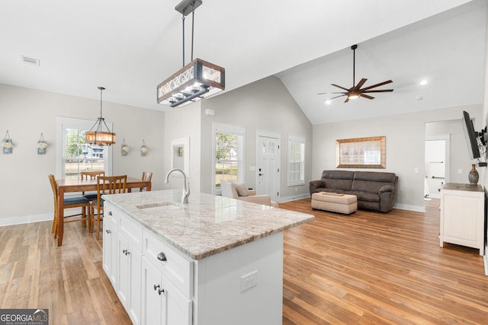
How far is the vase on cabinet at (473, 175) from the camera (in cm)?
374.3
